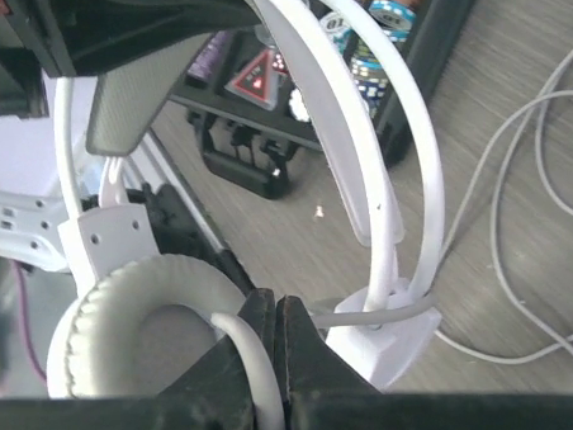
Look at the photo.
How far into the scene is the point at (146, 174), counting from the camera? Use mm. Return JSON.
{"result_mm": 693}
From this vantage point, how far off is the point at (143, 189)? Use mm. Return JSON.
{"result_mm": 659}
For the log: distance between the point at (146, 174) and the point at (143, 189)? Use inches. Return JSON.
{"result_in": 1.6}
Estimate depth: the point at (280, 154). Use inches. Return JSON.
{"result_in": 19.5}
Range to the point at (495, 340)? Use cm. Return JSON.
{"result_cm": 39.0}
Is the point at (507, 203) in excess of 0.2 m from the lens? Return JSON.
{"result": true}
